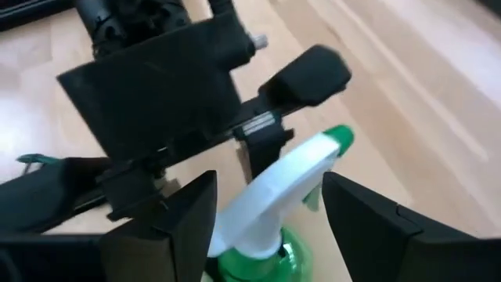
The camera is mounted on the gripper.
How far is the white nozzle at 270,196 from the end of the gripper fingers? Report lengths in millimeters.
Around 8 millimeters.
